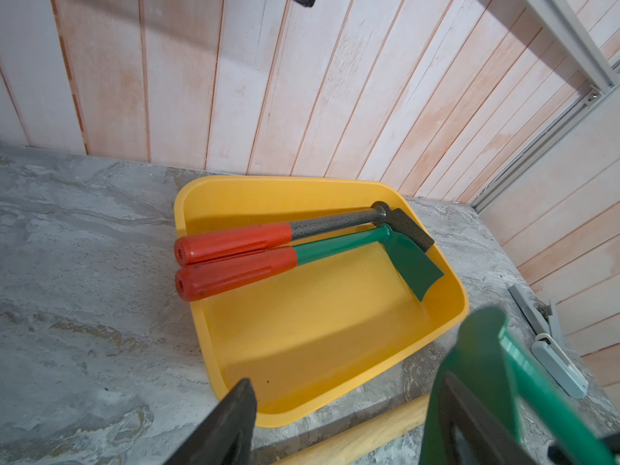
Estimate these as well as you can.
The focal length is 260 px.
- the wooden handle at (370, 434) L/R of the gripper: Right.
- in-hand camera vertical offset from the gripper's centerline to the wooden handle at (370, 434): 19.6 cm down.
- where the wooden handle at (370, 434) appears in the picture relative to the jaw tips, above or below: Below.
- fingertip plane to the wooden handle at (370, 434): 8.8 cm.
